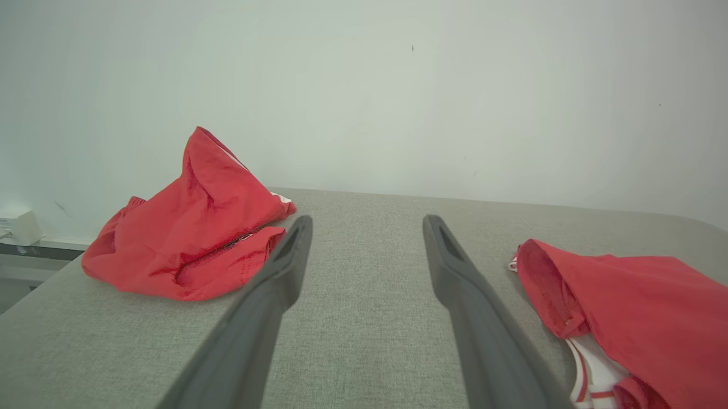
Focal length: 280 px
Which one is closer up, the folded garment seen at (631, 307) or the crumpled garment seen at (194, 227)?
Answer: The folded garment is nearer the lens.
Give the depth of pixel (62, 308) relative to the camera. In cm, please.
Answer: It's 23.3 centimetres away.
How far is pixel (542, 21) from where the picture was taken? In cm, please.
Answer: About 51.3 centimetres from the camera.
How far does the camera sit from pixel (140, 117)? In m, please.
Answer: I'd estimate 0.579 metres.
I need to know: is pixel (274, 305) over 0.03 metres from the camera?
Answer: Yes
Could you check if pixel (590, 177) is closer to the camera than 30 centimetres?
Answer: No
